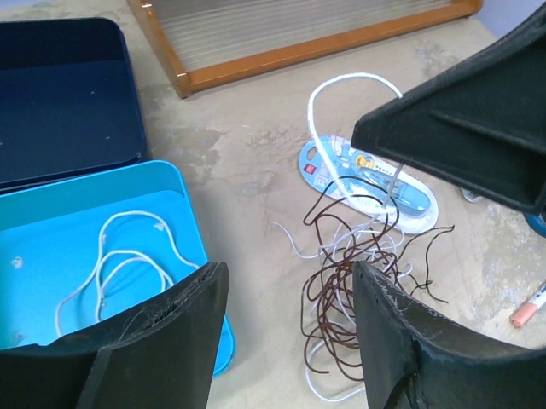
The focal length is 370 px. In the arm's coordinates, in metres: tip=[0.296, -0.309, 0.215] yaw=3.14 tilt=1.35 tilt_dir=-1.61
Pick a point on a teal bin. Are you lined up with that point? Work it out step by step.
Teal bin: pixel (20, 236)
Where the gripper would land if lowered vertically: (257, 347)
Offset right in the picture ≈ -0.214 m
Offset up in the picture ≈ 0.084 m
Picture right, in the arm's axes = (cos(yaw), sin(yaw)) = (cos(3.14), sin(3.14)) = (-1.000, 0.002)
Picture up, in the arm's axes = (-sin(yaw), cos(yaw)) = (-0.002, -1.000)
Move = offset right × picture right + offset up × picture up = -0.214 × (-1.000, 0.002) + 0.084 × (-0.002, -1.000) = (0.214, -0.084) m
New position = tip + move = (0.296, -0.309) + (0.214, -0.084) = (0.510, -0.393) m
Distance to move = √(0.214² + (-0.084)²) = 0.230 m
Lined up (within 0.02 m)? 0.230 ≥ 0.02, so no
